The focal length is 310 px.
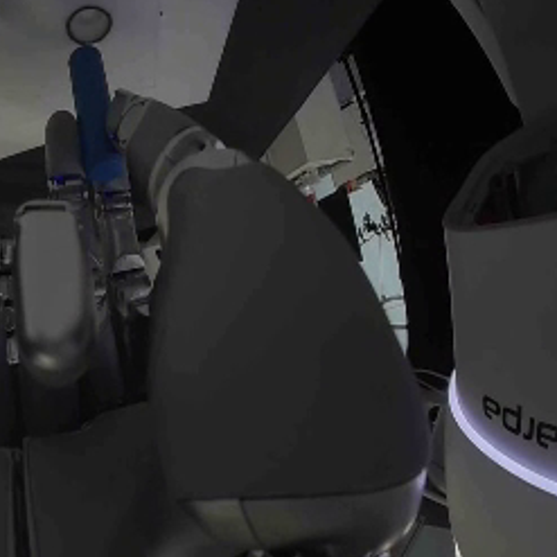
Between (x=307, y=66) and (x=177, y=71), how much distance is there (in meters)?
0.124

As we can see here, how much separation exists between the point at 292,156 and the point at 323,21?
1444mm

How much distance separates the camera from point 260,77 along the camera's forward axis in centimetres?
22.8

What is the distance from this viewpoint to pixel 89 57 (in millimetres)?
99

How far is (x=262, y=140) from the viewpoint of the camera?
0.376 meters

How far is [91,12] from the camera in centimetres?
9.2

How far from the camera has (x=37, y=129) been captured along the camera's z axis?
0.145 meters

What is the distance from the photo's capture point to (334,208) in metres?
1.701

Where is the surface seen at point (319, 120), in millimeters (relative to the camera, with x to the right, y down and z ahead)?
(249, -671, 1597)

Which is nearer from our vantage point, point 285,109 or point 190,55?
point 190,55

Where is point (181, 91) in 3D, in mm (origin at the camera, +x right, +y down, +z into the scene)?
(-66, -109, 195)

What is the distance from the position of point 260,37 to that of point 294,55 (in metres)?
0.047

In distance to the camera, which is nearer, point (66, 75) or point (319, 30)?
point (66, 75)

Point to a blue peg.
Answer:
(89, 107)

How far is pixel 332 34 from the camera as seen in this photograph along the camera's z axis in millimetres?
210

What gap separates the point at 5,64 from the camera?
0.283 ft

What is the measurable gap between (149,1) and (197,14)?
0.034 meters
